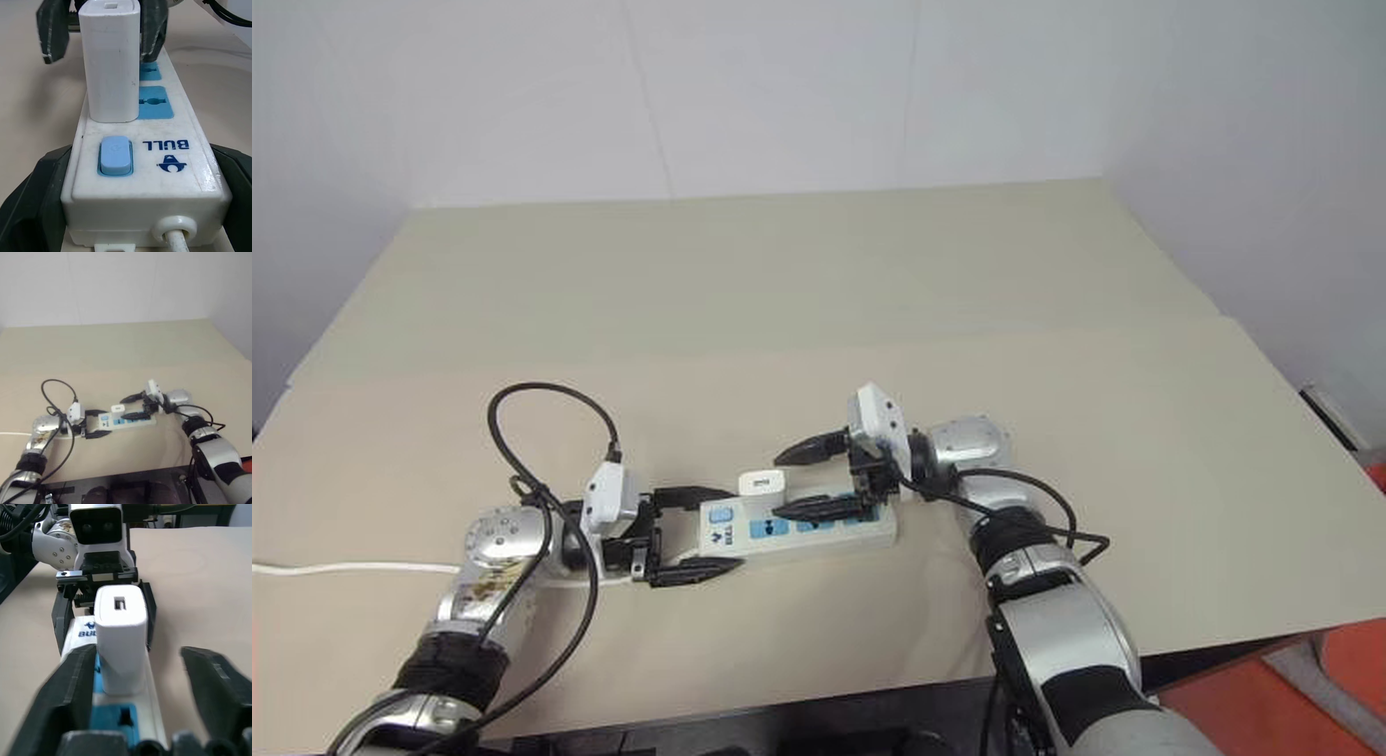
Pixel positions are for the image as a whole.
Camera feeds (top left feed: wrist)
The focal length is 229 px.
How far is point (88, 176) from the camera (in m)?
0.078
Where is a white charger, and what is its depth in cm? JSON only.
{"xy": [109, 61], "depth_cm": 8.5}
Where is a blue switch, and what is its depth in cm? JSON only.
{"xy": [115, 157], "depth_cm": 8.1}
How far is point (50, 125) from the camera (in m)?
0.160
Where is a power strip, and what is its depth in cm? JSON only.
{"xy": [192, 181], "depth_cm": 7.6}
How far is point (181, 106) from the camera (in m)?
0.110
